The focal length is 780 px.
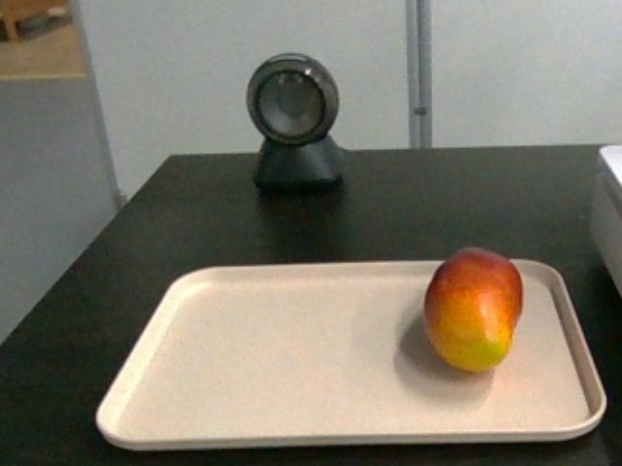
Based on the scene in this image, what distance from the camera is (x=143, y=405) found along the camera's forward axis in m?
0.489

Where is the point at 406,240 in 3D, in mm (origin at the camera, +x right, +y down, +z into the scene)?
(85, 7, 686)

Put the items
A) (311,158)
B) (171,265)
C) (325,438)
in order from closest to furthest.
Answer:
(325,438)
(171,265)
(311,158)

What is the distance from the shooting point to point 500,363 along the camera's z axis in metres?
0.486

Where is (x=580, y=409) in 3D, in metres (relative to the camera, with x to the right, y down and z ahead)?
(0.159, 0.104, 0.432)

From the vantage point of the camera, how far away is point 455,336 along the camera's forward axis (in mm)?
457

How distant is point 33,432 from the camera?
1.579ft

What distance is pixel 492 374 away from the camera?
0.476 metres

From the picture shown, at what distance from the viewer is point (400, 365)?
1.636 feet

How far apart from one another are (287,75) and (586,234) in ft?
1.087

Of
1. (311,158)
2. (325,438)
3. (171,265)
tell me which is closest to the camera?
(325,438)

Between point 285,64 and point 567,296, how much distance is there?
39.1 centimetres

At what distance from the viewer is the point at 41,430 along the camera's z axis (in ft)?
1.583

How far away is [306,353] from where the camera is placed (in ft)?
1.732

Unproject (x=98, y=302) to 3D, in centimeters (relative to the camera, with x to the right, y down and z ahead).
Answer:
(-16.5, 5.6, 63.7)

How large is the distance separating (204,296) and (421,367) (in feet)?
0.656

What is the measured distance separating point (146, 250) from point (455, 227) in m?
0.279

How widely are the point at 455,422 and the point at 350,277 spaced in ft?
0.679

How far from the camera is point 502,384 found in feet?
1.528

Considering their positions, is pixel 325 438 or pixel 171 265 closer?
pixel 325 438

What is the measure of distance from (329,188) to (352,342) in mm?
308

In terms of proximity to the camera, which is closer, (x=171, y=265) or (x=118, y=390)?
(x=118, y=390)

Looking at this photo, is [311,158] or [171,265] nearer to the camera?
[171,265]
